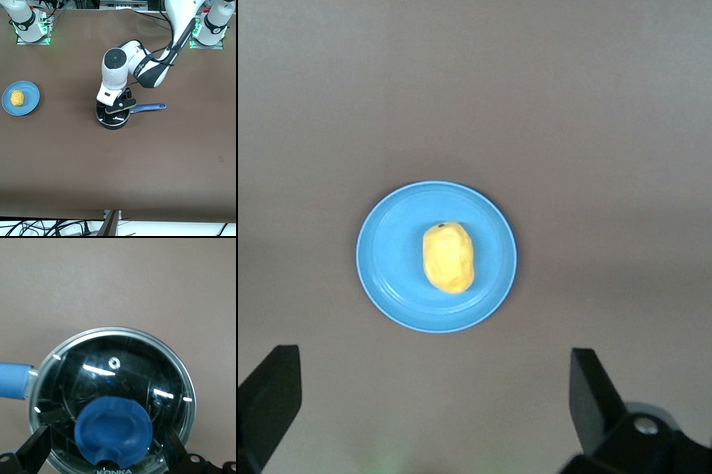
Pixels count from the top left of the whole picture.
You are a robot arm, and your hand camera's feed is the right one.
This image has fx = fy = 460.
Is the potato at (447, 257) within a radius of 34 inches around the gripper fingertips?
Yes.

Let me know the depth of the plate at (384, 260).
23.1 inches.

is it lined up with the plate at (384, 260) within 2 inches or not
No.

